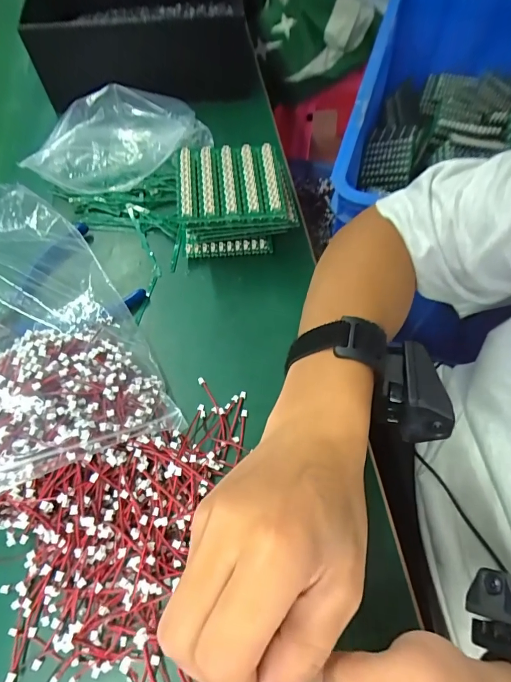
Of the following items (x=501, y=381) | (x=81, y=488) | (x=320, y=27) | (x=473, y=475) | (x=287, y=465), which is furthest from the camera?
(x=320, y=27)

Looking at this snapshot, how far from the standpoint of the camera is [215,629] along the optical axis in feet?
0.434

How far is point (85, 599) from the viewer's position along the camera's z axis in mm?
241

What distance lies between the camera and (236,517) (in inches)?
5.93

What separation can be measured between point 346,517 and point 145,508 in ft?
0.489

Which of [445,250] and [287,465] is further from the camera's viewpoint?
[445,250]

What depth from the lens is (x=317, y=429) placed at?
0.200m

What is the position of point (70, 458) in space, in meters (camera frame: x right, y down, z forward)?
(-0.114, 0.073, 0.241)

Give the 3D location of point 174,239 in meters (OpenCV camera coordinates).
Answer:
(-0.079, -0.098, 0.379)

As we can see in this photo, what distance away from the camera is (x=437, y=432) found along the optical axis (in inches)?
9.09

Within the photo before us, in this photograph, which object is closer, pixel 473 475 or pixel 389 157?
pixel 473 475

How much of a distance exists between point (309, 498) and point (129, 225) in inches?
12.71

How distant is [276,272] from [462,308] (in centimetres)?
17.5

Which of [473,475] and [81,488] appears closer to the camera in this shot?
[81,488]

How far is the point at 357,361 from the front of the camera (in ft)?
0.741

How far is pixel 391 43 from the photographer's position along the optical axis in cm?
64.6

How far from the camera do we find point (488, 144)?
690mm

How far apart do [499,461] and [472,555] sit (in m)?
0.092

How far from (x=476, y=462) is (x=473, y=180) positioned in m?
0.272

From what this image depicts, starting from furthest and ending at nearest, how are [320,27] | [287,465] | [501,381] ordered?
1. [320,27]
2. [501,381]
3. [287,465]

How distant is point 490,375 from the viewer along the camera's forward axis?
0.348m

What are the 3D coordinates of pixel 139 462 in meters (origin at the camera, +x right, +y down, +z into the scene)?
(-0.079, 0.083, 0.265)

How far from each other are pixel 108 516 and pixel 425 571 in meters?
0.292
